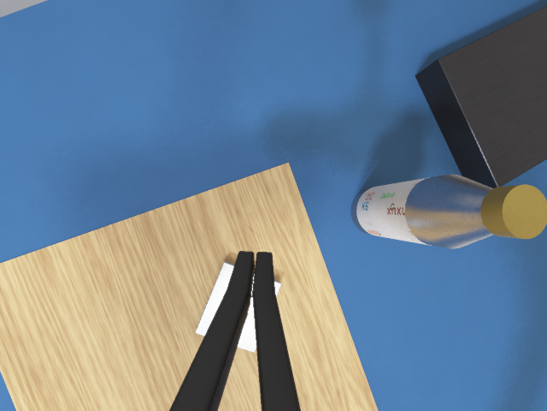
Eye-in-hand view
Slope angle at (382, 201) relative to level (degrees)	90 deg
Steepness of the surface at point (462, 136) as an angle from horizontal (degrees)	90 deg
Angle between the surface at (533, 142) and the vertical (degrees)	90 deg
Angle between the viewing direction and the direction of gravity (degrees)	8 deg
